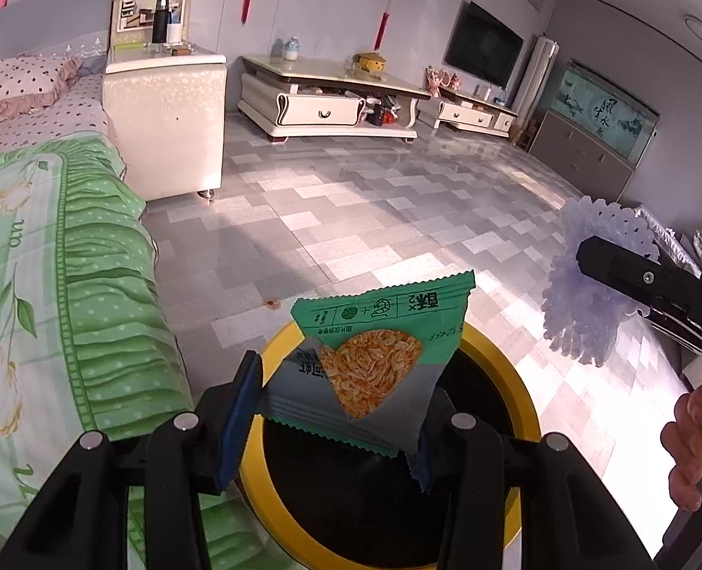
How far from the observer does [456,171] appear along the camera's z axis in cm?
230.5

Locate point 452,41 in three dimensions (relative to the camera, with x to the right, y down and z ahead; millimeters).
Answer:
(1148, -2578, 2711)

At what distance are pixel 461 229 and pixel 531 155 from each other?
3415 millimetres

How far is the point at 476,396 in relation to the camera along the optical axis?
0.324 m

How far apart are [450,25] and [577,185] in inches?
101.06

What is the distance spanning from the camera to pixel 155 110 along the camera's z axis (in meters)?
0.866

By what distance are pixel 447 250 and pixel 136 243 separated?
1312 mm

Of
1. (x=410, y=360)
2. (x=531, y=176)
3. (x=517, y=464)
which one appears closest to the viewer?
(x=517, y=464)

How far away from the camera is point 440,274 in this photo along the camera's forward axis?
131.0cm

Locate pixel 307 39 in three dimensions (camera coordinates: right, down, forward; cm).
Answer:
(-29.2, -186.1, 198.6)

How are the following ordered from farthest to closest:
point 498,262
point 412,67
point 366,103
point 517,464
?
point 412,67, point 366,103, point 498,262, point 517,464

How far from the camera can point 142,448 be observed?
6.4 cm

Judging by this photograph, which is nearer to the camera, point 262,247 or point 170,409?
point 170,409

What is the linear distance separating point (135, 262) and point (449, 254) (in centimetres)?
130.7

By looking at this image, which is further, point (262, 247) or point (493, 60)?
point (493, 60)

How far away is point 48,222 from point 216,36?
2096mm

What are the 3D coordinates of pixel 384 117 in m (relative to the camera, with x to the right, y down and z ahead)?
(0.270, -1.249, 2.243)

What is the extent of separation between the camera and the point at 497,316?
4.033 ft

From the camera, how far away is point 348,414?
8.9cm

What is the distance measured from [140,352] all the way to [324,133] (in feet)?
6.464

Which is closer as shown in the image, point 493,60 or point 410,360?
point 410,360

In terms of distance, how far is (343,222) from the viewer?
1388 mm

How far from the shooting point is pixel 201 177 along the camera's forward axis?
117.2 cm
